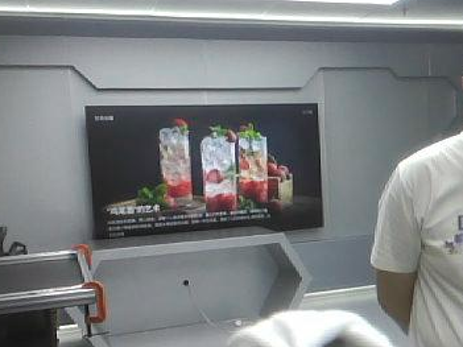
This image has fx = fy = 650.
In camera coordinates, the sleeve @ (396, 253) has a depth of 1.3 meters.
